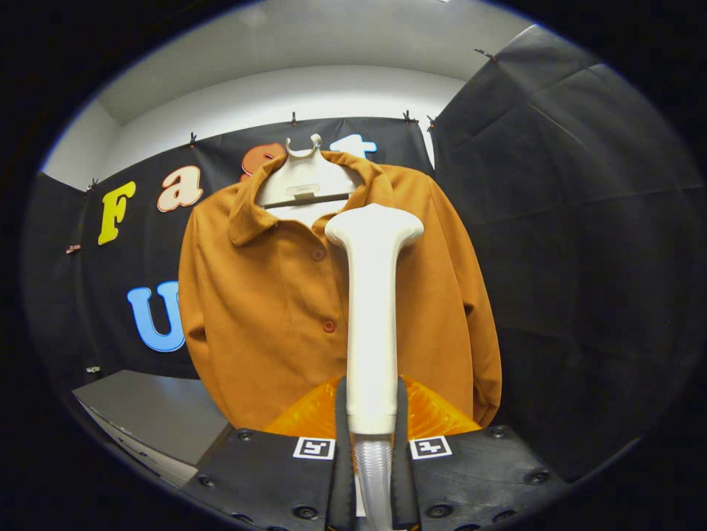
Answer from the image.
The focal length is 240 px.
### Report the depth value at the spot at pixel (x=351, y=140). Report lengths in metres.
Roughly 0.971 metres.

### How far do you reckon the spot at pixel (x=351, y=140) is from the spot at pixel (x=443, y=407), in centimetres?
Roughly 114.9 centimetres.

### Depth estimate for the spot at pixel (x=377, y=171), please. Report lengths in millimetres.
Roughly 327 millimetres.

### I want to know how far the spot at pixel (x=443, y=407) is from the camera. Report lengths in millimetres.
Roughly 87 millimetres.

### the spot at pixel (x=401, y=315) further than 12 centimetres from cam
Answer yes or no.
Yes.

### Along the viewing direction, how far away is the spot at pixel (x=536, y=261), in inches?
Roughly 20.9 inches.

